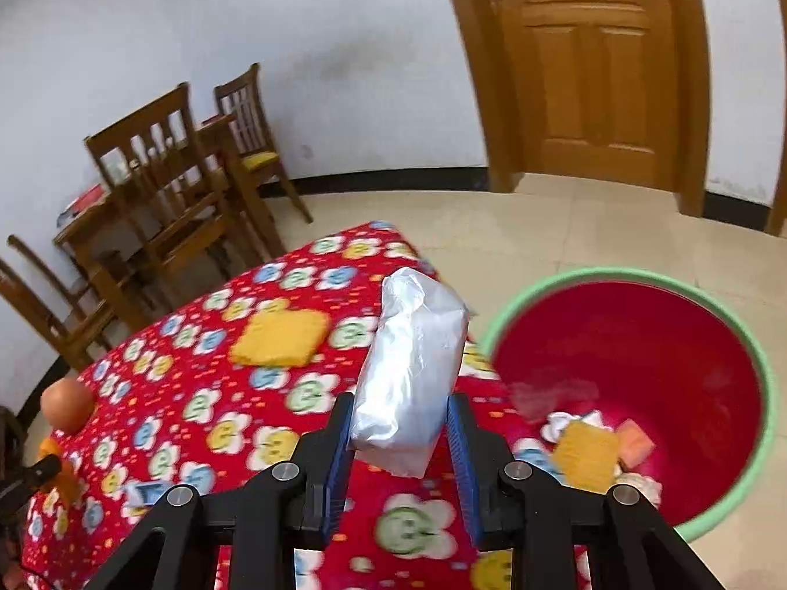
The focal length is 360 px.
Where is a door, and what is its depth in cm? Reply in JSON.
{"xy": [588, 47], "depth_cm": 104.5}
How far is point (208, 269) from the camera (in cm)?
179.4
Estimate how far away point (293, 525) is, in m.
0.061
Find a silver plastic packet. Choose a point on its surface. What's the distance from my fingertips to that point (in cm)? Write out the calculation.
Where the fingertips would meet: pixel (408, 409), depth ≈ 12.9 cm
Silver plastic packet: pixel (411, 360), depth ≈ 10.6 cm
Forward = object depth − fingertip depth = 10.6 − 12.9 = -2.3 cm
Right of the fingertips ≈ 0.1 cm
Down from the fingertips ≈ -2.2 cm
Straight-line distance = √(forward² + right² + down²) = √((-2.3)² + 0.1² + (-2.2)²) = 3.2 cm
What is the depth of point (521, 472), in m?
0.074
